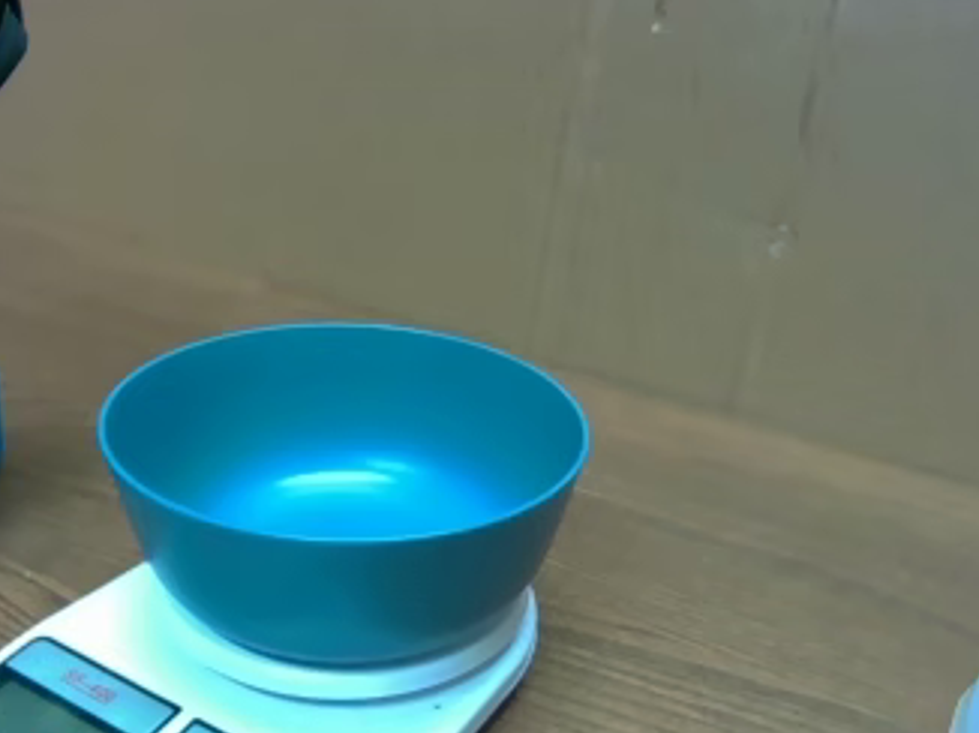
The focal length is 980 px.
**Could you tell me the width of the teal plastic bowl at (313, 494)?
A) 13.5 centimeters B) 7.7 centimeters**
A

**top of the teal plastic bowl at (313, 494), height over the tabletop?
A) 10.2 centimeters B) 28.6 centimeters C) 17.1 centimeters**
A

